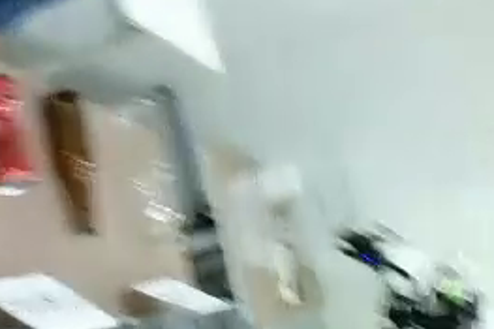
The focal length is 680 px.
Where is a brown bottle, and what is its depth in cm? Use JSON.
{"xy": [61, 108], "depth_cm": 89.2}
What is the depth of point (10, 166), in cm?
72.1
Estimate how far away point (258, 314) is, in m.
2.090
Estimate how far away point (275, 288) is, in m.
2.309
